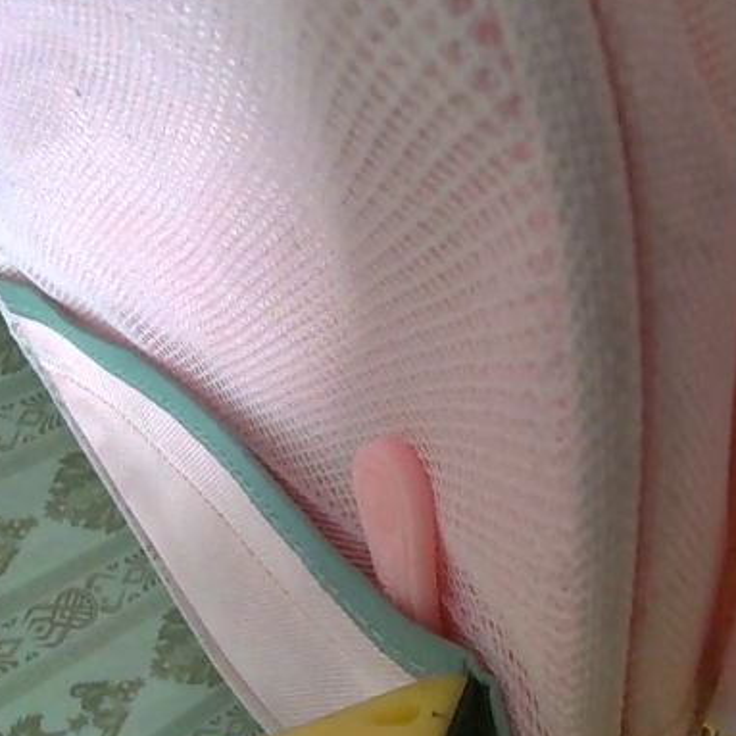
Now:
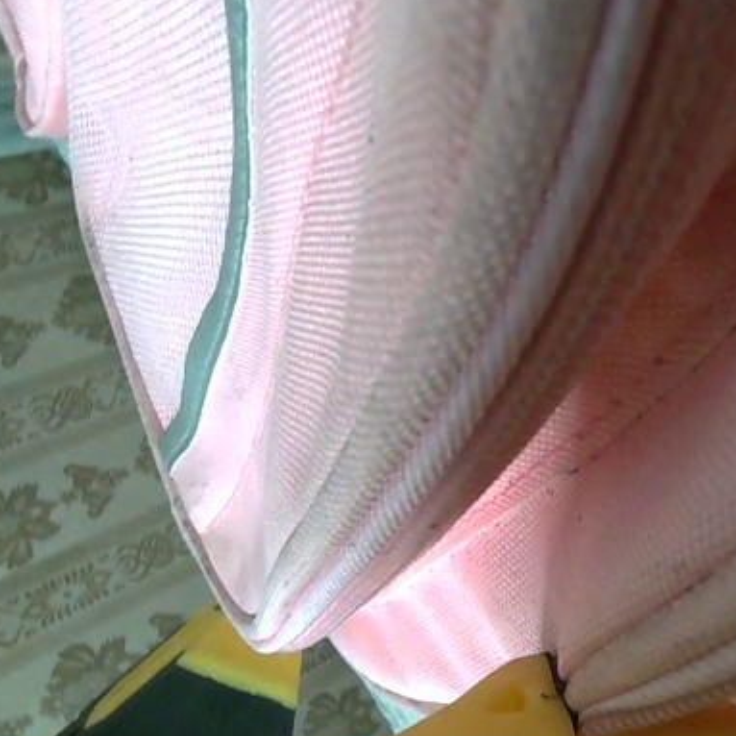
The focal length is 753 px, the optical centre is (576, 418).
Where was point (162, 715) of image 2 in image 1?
out of view
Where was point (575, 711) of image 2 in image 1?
on the gripper
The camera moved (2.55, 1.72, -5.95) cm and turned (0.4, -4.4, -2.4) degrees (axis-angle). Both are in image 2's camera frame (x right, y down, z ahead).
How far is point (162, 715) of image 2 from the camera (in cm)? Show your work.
Match in image 1: out of view, so can't triangulate
Estimated depth: about 19.9 cm
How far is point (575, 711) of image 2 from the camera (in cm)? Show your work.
Match in image 1: it moves with the camera, so can't triangulate
Estimated depth: about 7.2 cm
